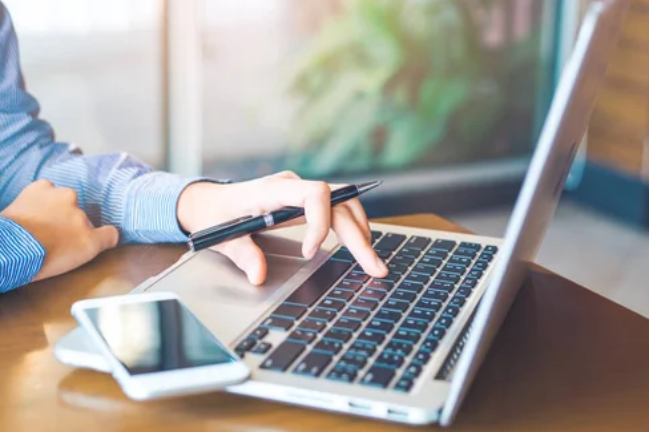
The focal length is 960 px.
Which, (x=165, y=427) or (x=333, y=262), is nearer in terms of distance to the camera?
(x=165, y=427)

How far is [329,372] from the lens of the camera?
2.17ft

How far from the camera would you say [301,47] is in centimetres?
297

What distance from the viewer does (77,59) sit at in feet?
9.20

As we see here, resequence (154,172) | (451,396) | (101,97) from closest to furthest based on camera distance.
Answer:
(451,396) → (154,172) → (101,97)

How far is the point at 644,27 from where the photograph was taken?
3.13 metres

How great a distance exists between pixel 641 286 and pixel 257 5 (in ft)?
4.54

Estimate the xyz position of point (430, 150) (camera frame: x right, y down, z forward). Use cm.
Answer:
(36, -22, 326)

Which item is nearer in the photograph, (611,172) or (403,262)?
(403,262)

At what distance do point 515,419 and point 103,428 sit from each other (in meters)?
0.28

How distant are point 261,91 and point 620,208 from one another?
1.29 meters

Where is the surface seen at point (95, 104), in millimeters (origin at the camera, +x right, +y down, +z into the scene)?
(-684, -333, 2863)

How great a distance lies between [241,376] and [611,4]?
0.34 metres

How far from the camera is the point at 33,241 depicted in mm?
879

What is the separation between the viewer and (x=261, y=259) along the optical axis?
33.7 inches

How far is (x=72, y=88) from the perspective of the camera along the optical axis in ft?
9.24

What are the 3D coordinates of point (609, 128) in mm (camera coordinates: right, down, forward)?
(983, -302, 3333)

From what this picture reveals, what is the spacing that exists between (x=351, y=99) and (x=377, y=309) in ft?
7.68

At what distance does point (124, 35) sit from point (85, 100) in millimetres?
224

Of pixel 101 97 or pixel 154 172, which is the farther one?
pixel 101 97

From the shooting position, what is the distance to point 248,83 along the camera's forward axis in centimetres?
294

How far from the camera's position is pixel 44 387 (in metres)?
0.69

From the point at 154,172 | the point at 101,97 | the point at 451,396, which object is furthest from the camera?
the point at 101,97
